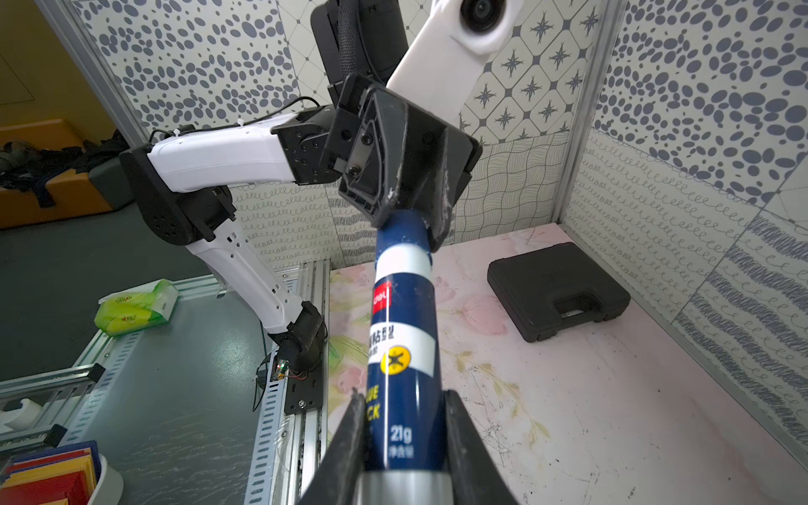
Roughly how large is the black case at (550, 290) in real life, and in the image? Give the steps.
Physical size ≈ 24.0 cm
Edges: (502, 305), (607, 273)
Size in pixels = √((607 − 502)² + (305 − 273)²) = 110 px
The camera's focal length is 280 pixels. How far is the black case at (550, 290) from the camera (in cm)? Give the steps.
Distance from the camera = focal length × physical size ÷ size in pixels = 280 × 24.0 ÷ 110 = 61.1 cm
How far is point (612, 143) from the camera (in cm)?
68.0
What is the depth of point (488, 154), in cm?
75.4
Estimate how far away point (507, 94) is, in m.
0.68
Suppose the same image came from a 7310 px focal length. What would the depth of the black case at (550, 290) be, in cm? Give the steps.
Distance from the camera = focal length × physical size ÷ size in pixels = 7310 × 24.0 ÷ 110 = 1594.9 cm
